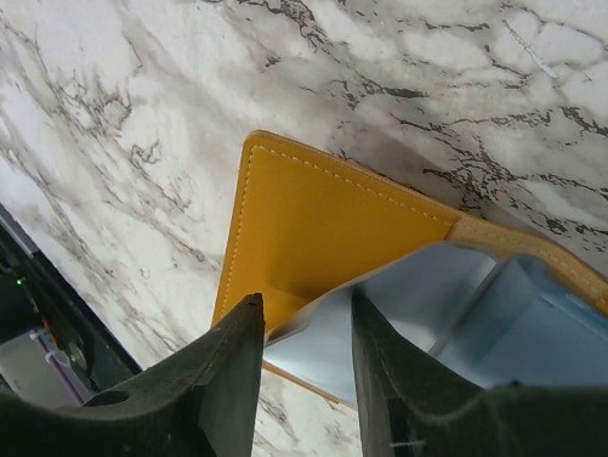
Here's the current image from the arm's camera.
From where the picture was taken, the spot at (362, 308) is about 5 inches away.
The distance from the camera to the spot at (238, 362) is 4 inches.
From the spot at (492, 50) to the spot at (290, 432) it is 8 inches.
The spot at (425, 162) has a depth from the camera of 5 inches.
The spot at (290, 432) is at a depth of 10 inches.
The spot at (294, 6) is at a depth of 6 inches.
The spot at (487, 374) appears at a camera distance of 5 inches.
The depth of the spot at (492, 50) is 4 inches.
